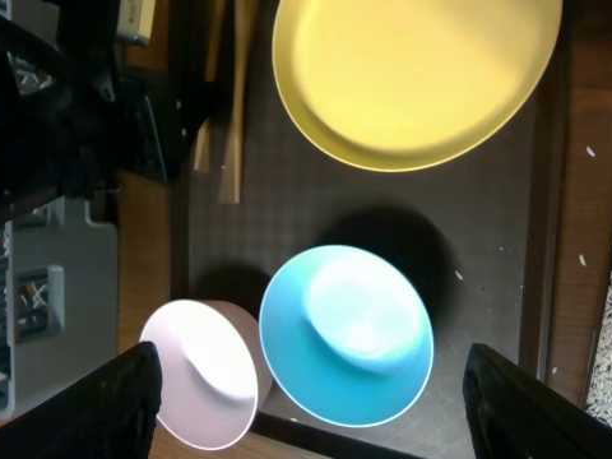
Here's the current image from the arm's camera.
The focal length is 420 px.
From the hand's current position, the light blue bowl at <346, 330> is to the right.
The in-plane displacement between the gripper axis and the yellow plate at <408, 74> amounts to 0.07 m to the right and 0.05 m up.
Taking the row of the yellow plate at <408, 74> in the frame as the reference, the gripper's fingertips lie below it.
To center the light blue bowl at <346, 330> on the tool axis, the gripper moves 0.03 m to the right and 0.13 m down.
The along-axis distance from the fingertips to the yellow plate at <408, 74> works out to 0.23 m.
